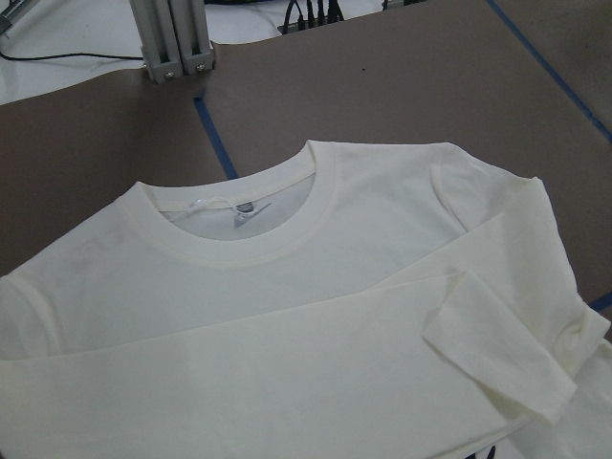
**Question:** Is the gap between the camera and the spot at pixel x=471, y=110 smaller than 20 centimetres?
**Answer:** no

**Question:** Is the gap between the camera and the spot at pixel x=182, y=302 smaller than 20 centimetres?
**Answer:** no

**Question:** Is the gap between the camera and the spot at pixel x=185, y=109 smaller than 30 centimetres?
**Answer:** no

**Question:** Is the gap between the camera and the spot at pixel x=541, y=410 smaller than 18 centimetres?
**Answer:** no

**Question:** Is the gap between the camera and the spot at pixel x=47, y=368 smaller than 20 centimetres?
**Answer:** no

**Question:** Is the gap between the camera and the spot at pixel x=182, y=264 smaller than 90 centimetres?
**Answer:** yes

